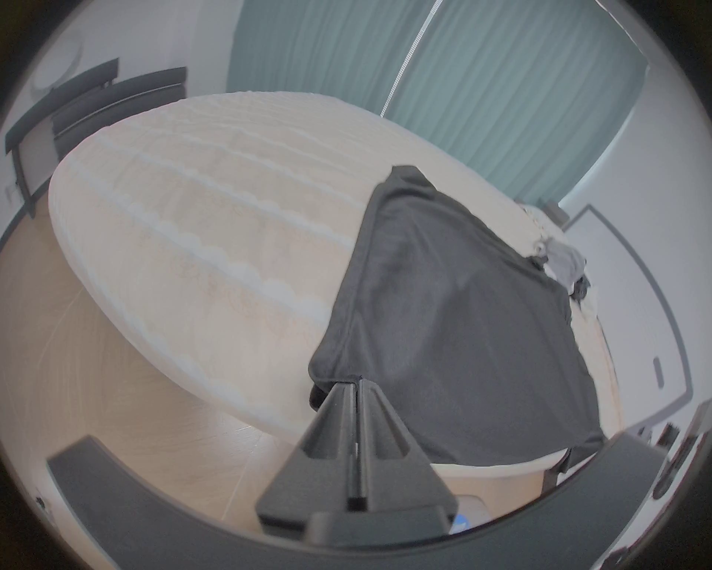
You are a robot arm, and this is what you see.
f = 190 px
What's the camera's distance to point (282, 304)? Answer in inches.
That's 4.9 inches.

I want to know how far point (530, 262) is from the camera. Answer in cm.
The depth is 36.8 centimeters.

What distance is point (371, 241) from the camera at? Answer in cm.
Roughly 18.9 centimeters from the viewpoint.

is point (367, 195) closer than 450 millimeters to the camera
yep

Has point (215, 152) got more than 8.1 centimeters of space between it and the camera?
yep

